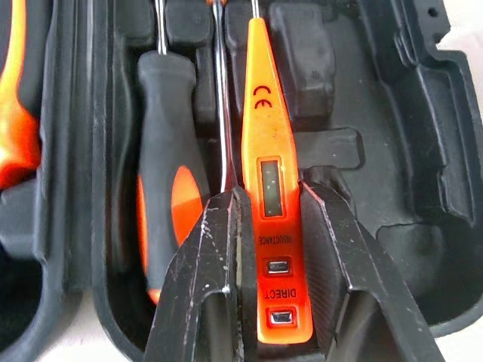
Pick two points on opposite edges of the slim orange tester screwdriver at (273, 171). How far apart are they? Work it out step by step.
True size ≈ 1.7 cm
Edge pixels: (243, 174), (297, 169)
Apparent size = √((297 − 243)² + (174 − 169)²) = 54 px
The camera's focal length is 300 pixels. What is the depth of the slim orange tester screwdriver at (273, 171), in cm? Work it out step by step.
Distance = focal length × true size ÷ apparent size = 300 × 1.7 ÷ 54 = 9.4 cm
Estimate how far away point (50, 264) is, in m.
0.085
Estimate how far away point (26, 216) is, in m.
0.089
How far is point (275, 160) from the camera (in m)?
0.096
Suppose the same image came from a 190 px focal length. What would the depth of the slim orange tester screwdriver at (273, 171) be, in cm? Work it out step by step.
Distance = focal length × true size ÷ apparent size = 190 × 1.7 ÷ 54 = 6.0 cm
